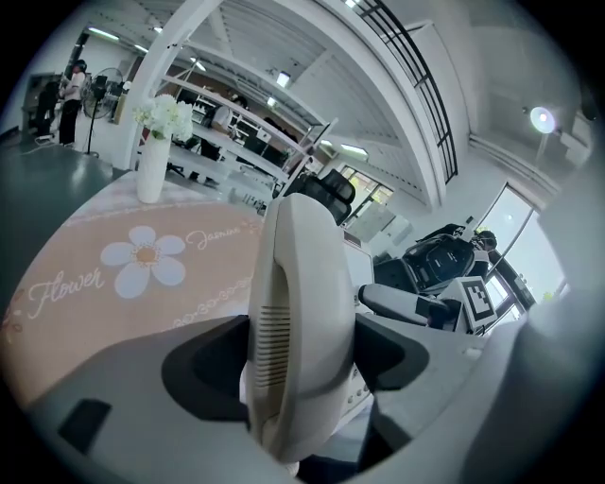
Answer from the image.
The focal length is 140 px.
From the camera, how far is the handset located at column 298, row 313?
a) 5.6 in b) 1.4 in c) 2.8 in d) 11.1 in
c
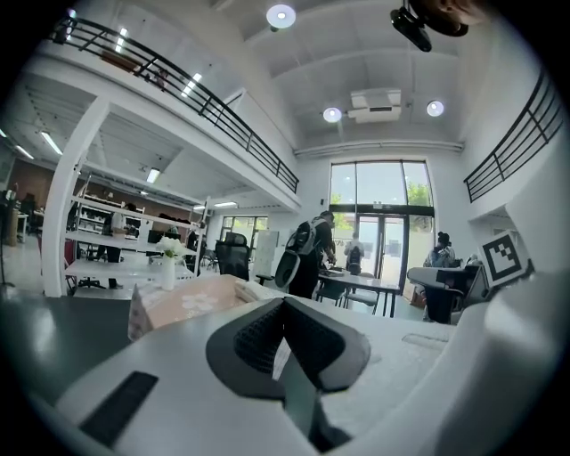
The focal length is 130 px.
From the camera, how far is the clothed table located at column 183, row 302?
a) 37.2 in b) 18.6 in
b
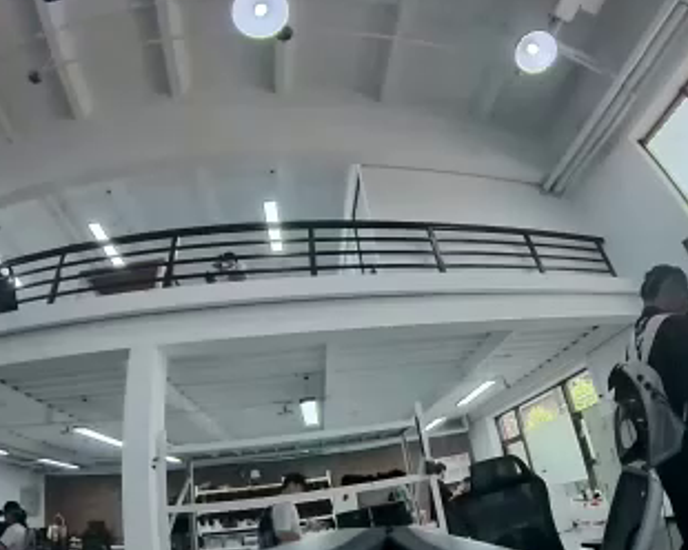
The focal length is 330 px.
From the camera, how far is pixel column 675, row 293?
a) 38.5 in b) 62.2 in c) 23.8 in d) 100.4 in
a
